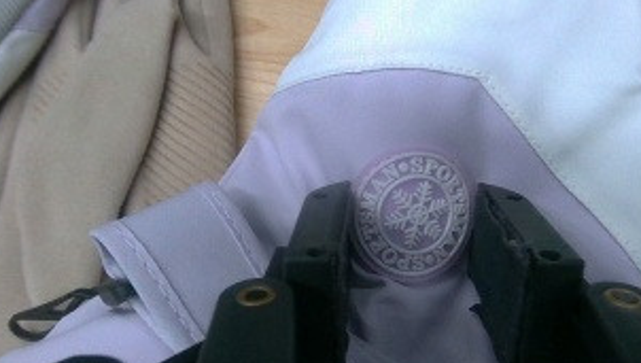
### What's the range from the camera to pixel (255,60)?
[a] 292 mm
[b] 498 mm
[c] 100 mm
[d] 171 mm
d

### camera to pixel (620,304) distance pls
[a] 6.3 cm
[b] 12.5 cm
a

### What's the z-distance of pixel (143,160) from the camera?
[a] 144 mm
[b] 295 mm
a

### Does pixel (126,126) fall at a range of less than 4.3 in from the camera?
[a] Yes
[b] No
b

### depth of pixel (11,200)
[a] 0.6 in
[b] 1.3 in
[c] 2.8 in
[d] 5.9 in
d

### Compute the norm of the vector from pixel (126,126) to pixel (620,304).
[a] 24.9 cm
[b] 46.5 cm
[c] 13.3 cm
c

